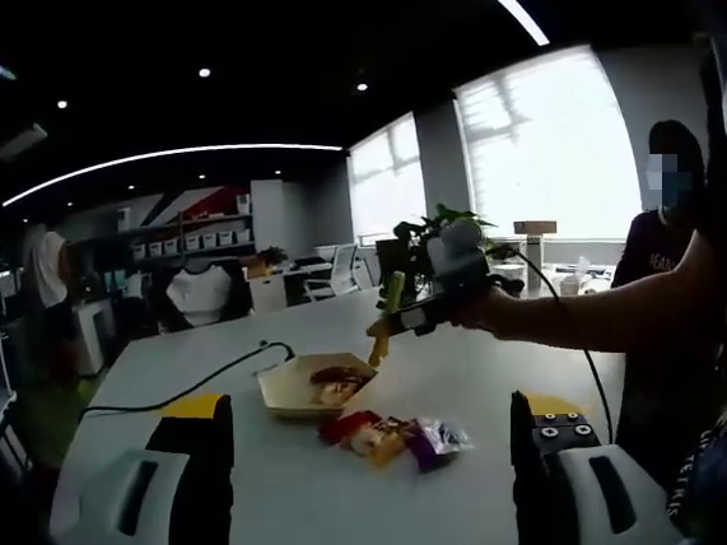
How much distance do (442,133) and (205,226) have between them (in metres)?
4.100

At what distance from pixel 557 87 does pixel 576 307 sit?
2.455 metres

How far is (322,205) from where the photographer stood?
4993 mm

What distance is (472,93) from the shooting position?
7.031 ft

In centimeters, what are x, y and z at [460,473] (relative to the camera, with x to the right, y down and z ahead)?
(10.1, 21.3, 21.2)

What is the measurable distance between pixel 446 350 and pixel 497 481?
36.4 cm

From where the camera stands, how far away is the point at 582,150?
142.7 cm

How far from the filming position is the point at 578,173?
151.7 cm

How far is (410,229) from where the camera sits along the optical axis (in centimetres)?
99.2

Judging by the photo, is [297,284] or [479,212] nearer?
[479,212]

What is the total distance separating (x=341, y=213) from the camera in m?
4.512

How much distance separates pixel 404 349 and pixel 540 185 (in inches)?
83.08

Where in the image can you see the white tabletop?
[340,511]

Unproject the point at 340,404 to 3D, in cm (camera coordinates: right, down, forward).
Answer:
(-3.4, 18.9, 35.1)

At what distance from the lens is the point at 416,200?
3.177 meters

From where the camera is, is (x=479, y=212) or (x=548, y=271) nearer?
(x=548, y=271)

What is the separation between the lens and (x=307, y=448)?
0.929ft

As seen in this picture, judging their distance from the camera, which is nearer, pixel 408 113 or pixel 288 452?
pixel 288 452

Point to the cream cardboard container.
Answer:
(304,386)
